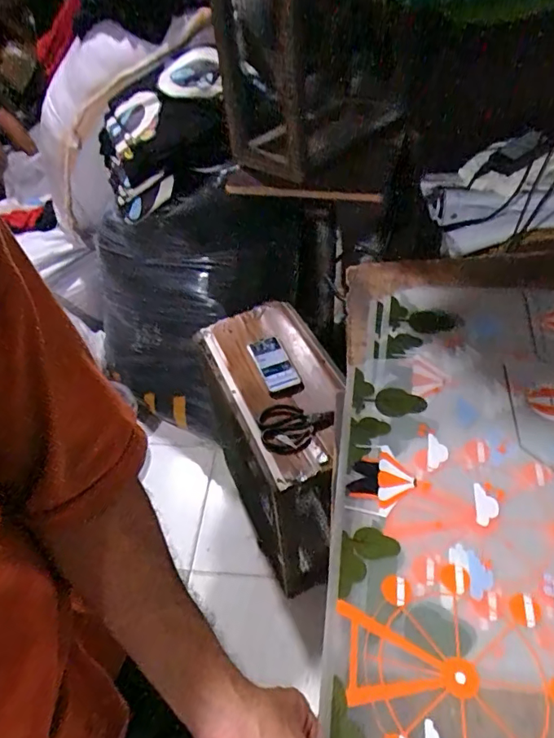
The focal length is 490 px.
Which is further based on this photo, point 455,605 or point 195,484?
point 195,484

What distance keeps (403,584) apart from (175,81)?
136.6cm

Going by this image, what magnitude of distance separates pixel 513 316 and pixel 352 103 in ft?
2.23

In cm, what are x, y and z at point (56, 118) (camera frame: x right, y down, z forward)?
(-70.1, -79.7, 155.2)

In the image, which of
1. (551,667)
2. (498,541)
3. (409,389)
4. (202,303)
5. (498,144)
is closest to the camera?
(551,667)

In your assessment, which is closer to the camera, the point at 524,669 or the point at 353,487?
the point at 524,669

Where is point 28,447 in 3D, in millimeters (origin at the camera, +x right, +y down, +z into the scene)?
(-167, 53, 329)

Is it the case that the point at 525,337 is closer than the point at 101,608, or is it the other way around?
the point at 101,608

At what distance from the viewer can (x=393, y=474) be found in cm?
64.7

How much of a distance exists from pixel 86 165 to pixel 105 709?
1.57 metres

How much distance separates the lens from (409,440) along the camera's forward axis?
2.203 feet

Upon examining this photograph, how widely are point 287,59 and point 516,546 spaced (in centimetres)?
119.9

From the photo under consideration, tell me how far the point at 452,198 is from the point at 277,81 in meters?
0.66

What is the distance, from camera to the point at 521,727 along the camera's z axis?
456 mm

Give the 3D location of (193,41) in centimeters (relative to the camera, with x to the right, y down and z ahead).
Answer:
(-23.4, -91.9, 136.8)

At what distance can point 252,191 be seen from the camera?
1.17 meters

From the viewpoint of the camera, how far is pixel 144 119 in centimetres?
131.1

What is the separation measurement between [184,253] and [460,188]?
0.73 metres

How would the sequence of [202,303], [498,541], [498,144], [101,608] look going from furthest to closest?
[202,303] > [498,144] > [498,541] > [101,608]

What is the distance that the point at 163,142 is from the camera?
1.36 meters

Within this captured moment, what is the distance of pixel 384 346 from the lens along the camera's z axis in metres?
0.80

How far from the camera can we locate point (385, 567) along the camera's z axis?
56.0 centimetres

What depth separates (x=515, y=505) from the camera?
1.981 feet
